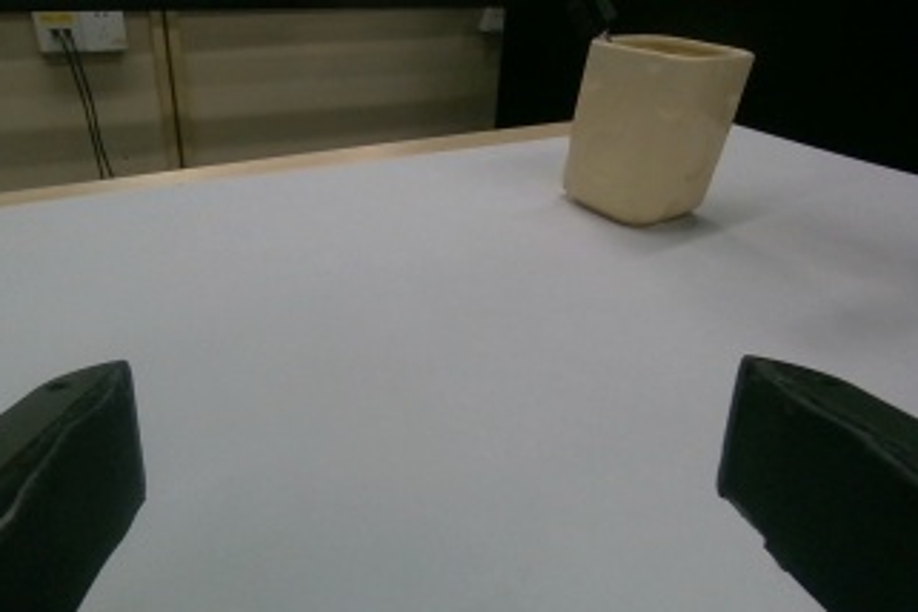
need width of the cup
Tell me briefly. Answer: Close to 9.8 cm.
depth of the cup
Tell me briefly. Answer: Depth: 37.1 cm.
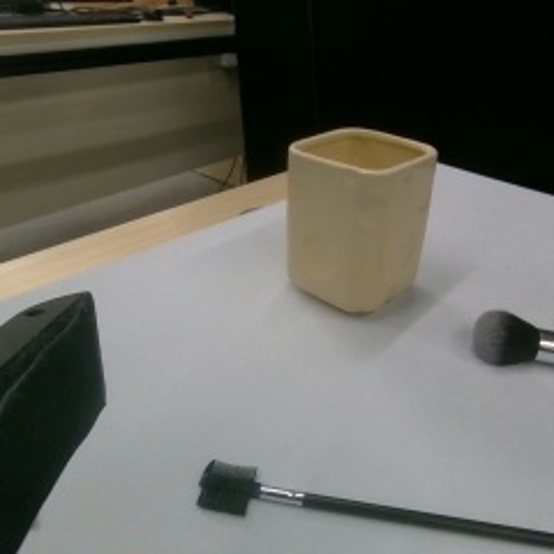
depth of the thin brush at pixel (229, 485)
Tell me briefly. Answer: Depth: 23.5 cm.
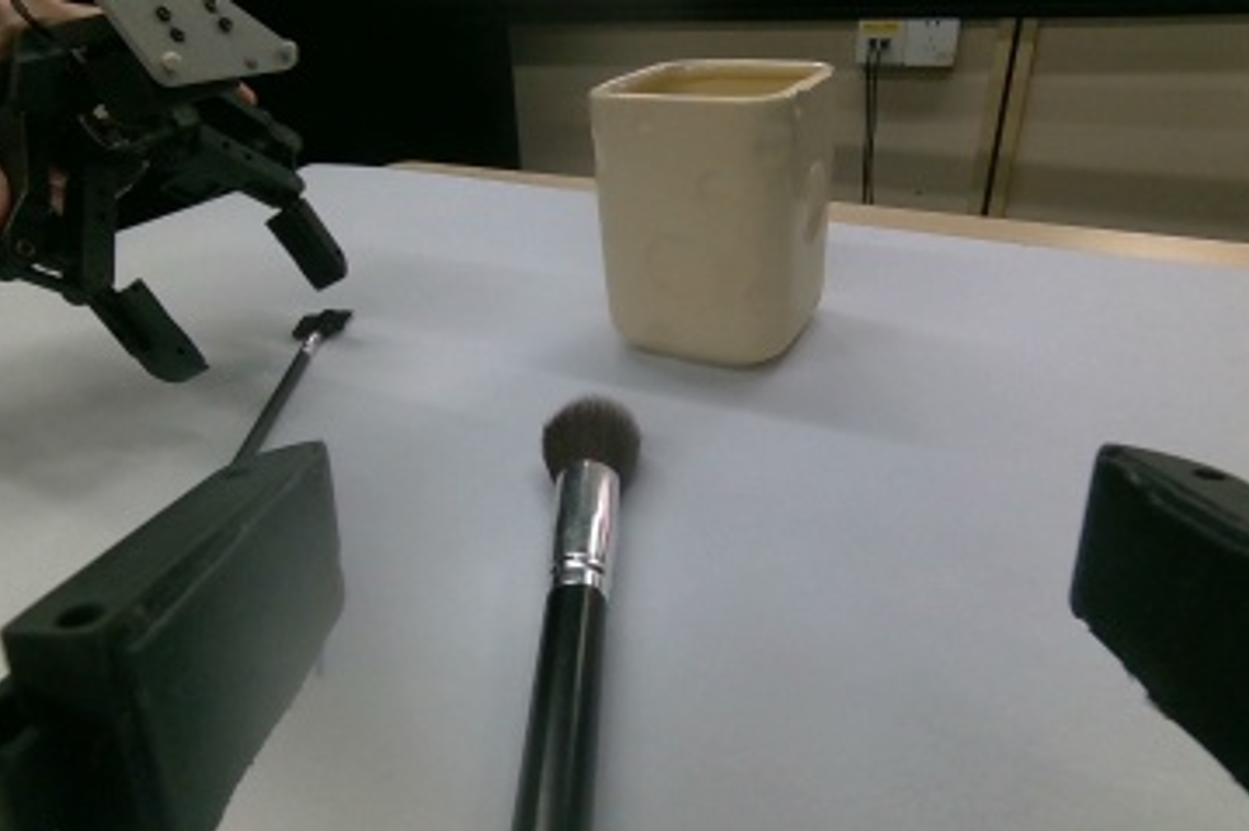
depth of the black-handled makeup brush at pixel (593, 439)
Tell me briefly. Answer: Depth: 24.3 cm.
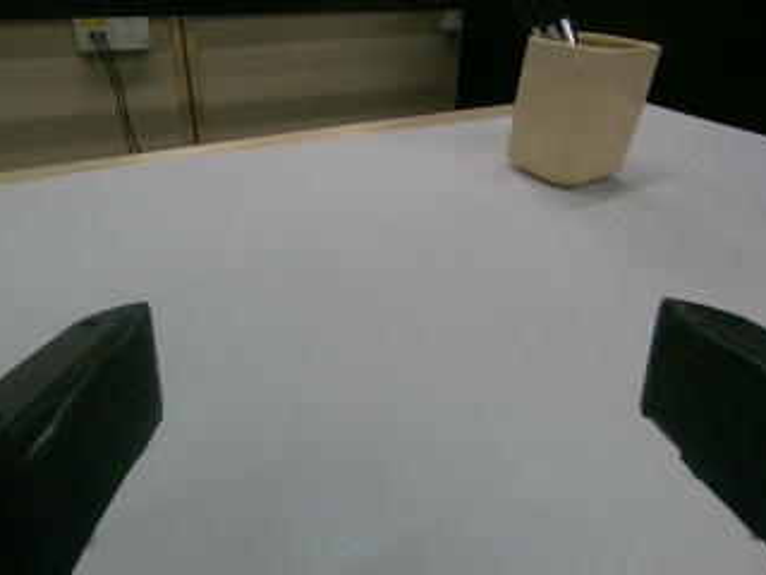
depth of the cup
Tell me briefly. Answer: Depth: 38.7 cm.
